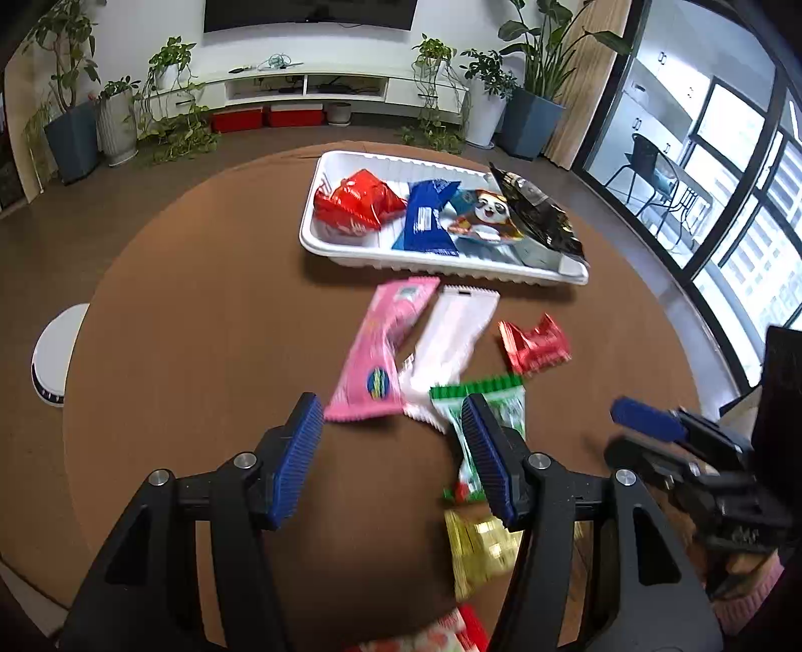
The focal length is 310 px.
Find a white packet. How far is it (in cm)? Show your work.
Pixel: (460, 318)
Opposite edges: (418, 341), (468, 361)
Apparent size = sqrt((468 - 418)^2 + (361 - 341)^2) = 54 px
Actual size: about 3.9 cm
Depth = focal length * actual size / apparent size = 310 * 3.9 / 54 = 22.4 cm
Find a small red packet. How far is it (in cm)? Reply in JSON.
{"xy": [536, 349], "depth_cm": 22.8}
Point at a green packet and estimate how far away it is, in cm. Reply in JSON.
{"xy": [505, 394], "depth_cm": 18.9}
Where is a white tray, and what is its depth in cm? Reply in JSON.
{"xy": [371, 250], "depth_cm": 23.7}
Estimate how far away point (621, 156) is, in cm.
170.8
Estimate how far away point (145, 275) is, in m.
0.219
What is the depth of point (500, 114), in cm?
162.3
